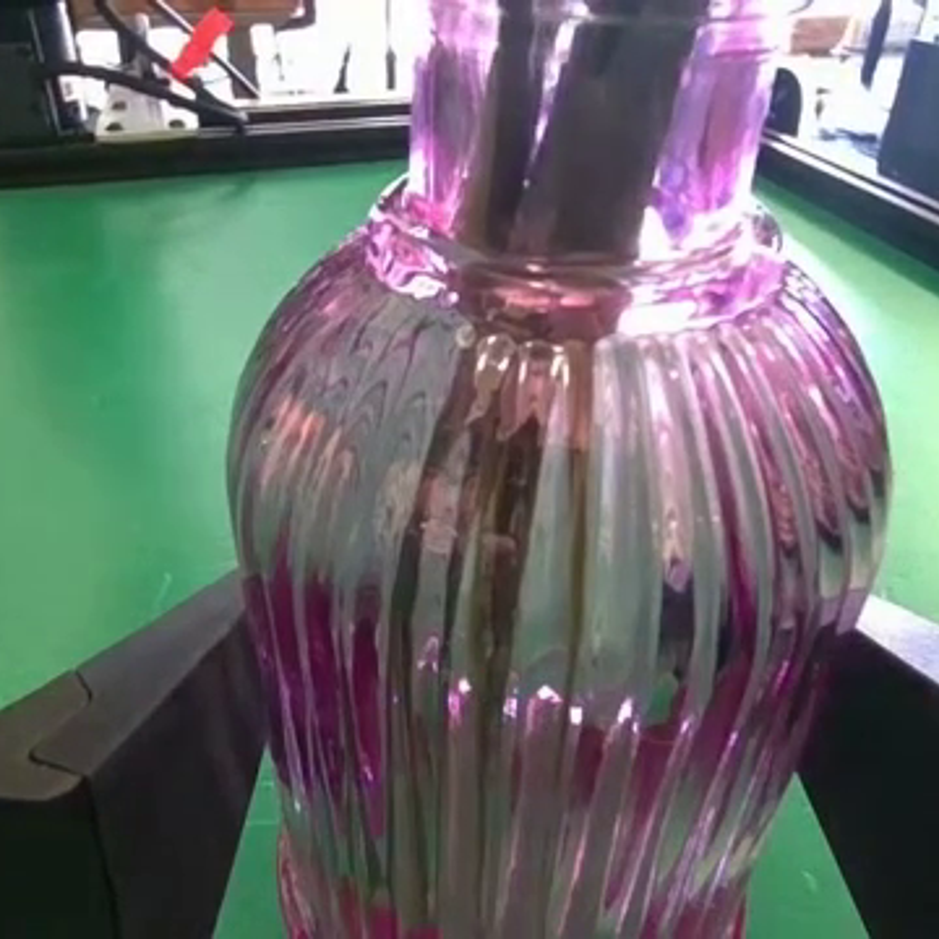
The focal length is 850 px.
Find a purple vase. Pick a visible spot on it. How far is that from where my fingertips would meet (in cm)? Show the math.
Where the fingertips would meet: at (541, 606), depth ~ 10.9 cm
Purple vase: at (556, 496), depth ~ 6.5 cm
Ahead = object depth - fingertip depth = 6.5 - 10.9 = -4.4 cm
Right of the fingertips ~ -0.3 cm
Down from the fingertips ~ -1.6 cm
Straight-line distance = sqrt(ahead**2 + right**2 + down**2) = sqrt((-4.4)**2 + (-0.3)**2 + (-1.6)**2) = 4.7 cm
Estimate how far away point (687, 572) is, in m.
0.066
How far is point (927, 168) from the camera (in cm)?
313.3
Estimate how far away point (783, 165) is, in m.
0.432
